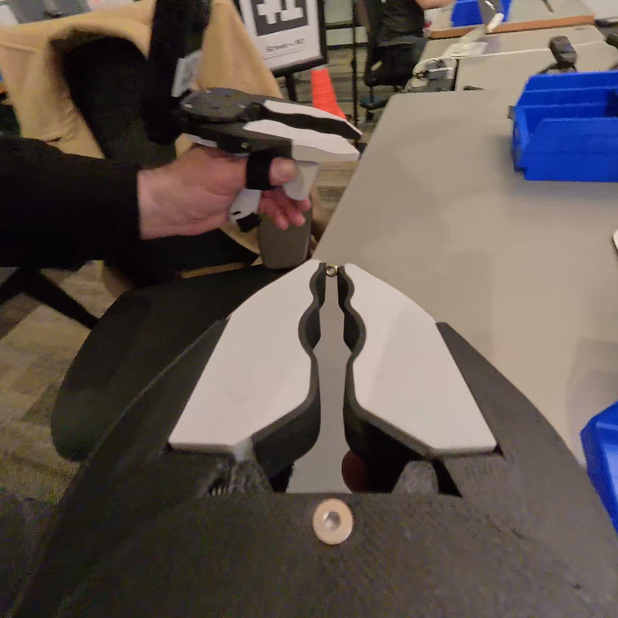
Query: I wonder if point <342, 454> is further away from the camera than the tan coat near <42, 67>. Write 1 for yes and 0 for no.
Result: 0
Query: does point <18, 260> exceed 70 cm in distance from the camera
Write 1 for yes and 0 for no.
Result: 0
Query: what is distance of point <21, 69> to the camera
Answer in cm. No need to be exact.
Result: 47
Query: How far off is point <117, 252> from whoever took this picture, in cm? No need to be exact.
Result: 35
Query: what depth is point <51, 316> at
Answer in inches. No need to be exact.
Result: 70
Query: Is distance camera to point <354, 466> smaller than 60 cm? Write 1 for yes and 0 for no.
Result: 1
